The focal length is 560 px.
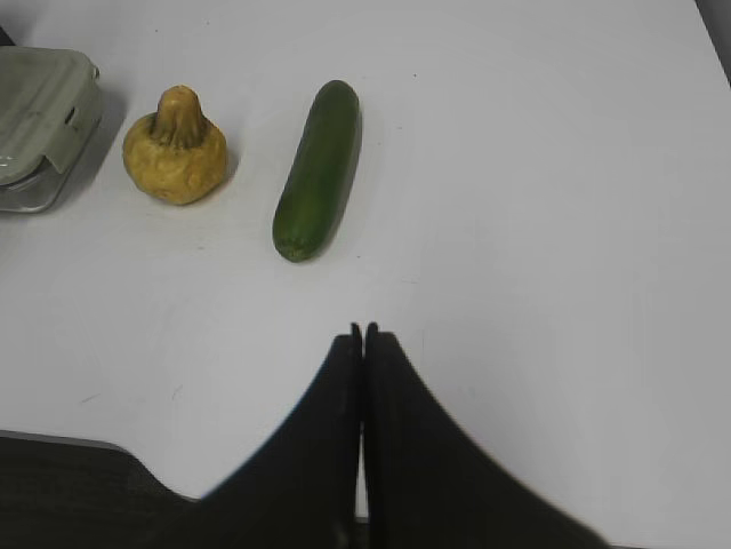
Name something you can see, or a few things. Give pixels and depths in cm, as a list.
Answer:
- sage-green lidded lunch box (34,109): 40.2 cm
- dark green cucumber (318,168): 39.8 cm
- yellow pear (174,150): 38.9 cm

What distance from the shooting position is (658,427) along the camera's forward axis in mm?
329

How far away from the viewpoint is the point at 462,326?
36.8 cm

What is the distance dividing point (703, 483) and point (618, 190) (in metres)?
0.214

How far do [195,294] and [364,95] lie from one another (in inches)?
9.25

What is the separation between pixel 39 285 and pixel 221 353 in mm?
143

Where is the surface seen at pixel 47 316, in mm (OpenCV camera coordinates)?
(-213, 42, 376)

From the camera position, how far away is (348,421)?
85mm

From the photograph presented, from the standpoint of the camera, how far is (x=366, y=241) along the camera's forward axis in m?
0.409

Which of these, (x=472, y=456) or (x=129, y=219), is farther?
(x=129, y=219)

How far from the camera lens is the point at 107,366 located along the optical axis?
35.5 cm

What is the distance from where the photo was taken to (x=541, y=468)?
1.039ft

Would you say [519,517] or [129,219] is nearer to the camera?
[519,517]

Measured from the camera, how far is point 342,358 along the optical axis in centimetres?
10.3

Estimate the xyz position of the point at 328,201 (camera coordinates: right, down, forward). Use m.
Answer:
(-0.028, -0.036, 0.391)

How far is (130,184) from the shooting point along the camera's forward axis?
44.2 cm

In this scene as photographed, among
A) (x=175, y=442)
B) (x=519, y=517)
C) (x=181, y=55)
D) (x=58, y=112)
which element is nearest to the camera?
(x=519, y=517)

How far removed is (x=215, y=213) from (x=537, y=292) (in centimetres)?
24.2
